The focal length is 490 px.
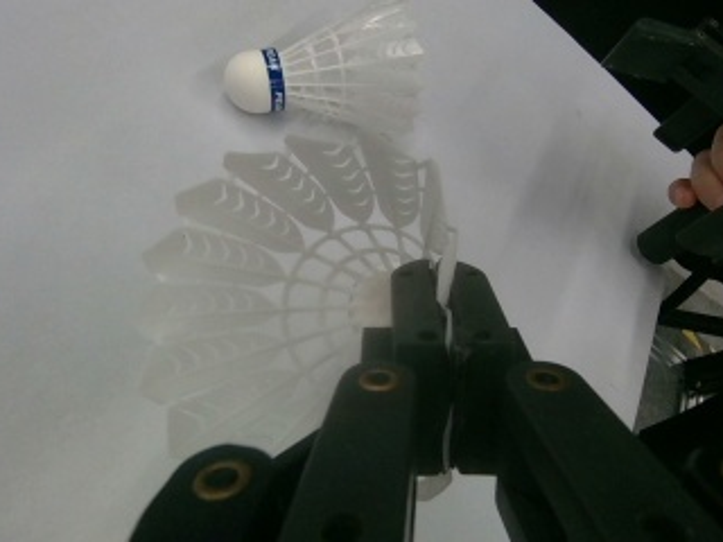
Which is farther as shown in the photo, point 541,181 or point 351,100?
point 541,181

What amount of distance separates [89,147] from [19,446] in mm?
104

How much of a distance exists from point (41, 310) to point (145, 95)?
9.6 centimetres

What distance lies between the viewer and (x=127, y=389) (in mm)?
159

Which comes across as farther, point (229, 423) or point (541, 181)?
point (541, 181)

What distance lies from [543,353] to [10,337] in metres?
0.217

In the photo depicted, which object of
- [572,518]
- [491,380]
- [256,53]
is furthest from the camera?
[256,53]

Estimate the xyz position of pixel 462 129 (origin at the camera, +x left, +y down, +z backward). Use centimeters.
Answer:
(-5.9, -8.3, -28.4)

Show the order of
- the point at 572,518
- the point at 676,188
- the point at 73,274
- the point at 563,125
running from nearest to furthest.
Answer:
the point at 572,518
the point at 73,274
the point at 676,188
the point at 563,125

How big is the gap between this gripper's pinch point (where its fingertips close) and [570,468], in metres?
0.062

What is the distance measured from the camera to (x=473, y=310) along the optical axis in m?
0.091

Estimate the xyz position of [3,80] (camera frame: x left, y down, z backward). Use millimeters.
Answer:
(128, -68, -181)

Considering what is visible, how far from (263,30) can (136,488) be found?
21.1 cm

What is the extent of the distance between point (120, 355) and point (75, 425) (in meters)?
0.024

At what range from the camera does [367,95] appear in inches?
8.42

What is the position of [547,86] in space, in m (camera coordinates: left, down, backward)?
(-0.134, -0.132, -0.344)

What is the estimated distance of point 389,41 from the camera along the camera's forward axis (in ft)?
0.684

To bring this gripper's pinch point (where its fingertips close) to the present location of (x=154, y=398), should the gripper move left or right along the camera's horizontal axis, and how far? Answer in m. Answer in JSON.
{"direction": "left", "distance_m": 0.081}

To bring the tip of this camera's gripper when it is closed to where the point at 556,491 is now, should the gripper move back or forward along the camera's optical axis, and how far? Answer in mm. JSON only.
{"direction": "back", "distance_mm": 59}

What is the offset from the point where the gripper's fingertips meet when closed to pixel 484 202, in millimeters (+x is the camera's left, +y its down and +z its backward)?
(-52, -46, -154)

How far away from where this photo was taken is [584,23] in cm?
44.8

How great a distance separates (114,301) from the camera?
16.8 centimetres

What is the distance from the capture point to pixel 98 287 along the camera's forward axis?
6.59 inches

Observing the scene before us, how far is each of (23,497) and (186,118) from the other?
145 millimetres

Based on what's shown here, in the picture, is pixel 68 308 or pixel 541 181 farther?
pixel 541 181

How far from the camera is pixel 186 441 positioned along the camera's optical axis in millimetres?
159

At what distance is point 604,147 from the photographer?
1.131 feet
